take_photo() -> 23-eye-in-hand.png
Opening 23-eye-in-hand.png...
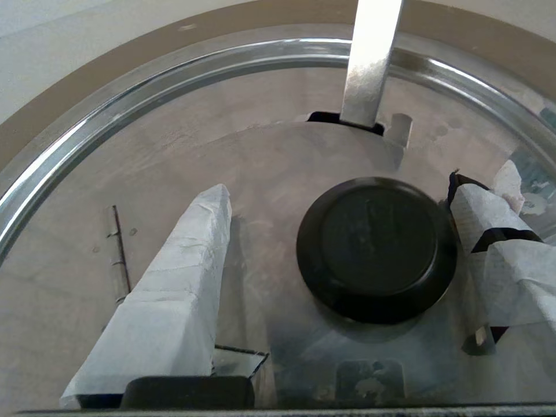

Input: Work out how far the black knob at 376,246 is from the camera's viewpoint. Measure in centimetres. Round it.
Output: 10 cm.
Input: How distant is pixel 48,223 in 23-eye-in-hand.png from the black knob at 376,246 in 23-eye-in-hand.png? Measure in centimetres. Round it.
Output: 13 cm.
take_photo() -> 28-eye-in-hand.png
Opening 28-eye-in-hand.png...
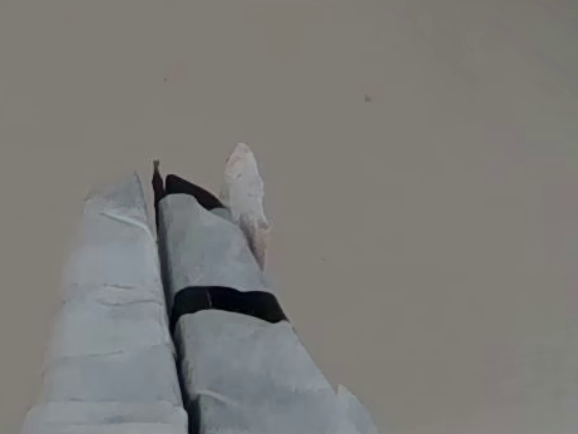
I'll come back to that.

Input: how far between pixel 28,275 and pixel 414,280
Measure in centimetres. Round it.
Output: 10 cm.
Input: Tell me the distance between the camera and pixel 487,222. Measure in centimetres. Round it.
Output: 24 cm.
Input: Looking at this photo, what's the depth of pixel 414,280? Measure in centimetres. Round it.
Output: 23 cm.
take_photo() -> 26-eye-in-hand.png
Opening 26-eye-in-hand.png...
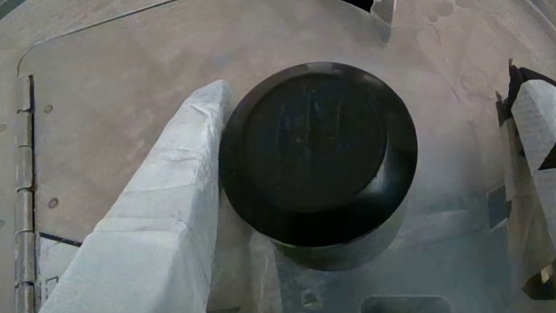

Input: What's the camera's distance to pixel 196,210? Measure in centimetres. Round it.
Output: 7 cm.
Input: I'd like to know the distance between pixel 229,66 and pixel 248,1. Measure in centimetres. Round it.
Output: 2 cm.
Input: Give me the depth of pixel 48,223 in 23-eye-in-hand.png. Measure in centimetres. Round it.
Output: 15 cm.
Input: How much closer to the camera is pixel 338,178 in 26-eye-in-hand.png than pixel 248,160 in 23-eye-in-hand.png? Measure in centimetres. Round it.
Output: 8 cm.
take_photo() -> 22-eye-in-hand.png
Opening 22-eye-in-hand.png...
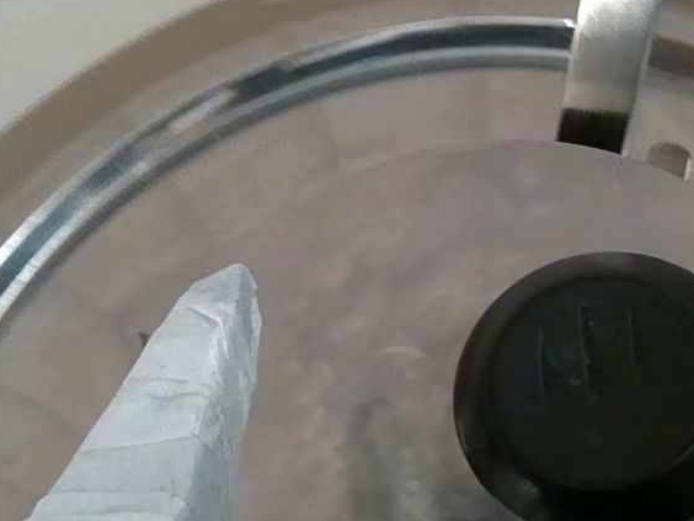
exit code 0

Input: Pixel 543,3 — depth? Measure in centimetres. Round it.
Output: 19 cm.
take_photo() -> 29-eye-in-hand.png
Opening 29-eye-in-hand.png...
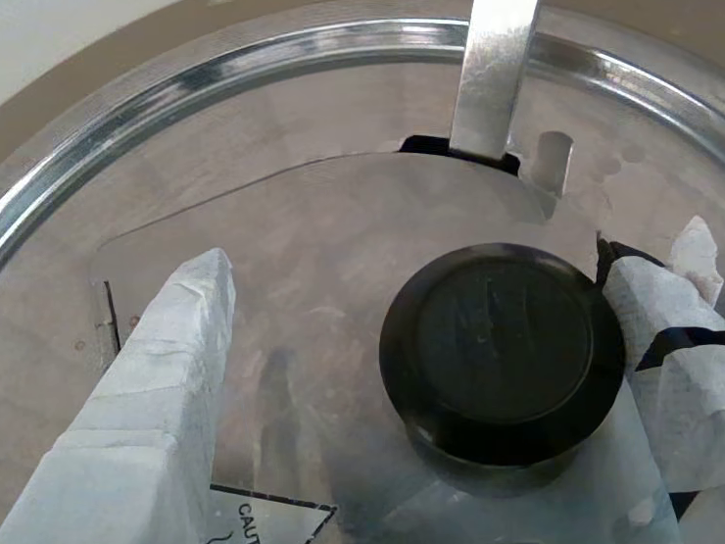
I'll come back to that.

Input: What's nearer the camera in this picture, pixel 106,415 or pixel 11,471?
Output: Pixel 106,415.
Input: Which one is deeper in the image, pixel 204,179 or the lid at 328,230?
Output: Pixel 204,179.
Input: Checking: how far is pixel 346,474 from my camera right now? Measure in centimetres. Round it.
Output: 12 cm.
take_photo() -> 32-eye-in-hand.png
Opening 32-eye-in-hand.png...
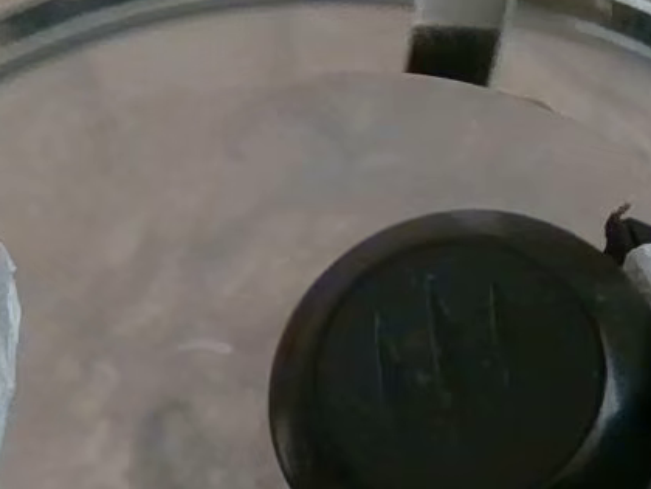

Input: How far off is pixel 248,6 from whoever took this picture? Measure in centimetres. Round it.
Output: 19 cm.
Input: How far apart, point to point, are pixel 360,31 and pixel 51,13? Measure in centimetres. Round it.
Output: 6 cm.
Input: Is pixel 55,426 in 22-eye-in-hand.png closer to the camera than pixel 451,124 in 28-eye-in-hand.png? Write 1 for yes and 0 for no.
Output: 1
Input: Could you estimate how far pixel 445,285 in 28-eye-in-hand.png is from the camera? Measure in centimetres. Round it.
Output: 23 cm.
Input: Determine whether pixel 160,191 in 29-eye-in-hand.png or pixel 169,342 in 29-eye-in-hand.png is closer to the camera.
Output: Pixel 169,342 in 29-eye-in-hand.png.
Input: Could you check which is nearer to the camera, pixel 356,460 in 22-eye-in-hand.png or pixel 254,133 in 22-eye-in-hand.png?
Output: Pixel 356,460 in 22-eye-in-hand.png.
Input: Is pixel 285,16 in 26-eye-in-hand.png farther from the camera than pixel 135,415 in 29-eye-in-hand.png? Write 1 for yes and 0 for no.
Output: 1
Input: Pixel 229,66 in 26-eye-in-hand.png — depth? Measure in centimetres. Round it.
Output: 11 cm.
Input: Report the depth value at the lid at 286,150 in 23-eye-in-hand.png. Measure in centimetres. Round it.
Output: 15 cm.
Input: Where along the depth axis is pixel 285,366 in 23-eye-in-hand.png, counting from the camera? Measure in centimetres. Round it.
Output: 12 cm.
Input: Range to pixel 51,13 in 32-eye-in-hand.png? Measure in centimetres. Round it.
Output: 19 cm.
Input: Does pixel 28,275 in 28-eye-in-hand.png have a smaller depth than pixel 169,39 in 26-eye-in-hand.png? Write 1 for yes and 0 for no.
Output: 0
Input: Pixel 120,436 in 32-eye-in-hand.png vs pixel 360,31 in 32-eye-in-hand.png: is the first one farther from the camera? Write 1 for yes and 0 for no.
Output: 0
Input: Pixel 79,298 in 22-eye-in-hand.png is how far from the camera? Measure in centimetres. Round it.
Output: 18 cm.
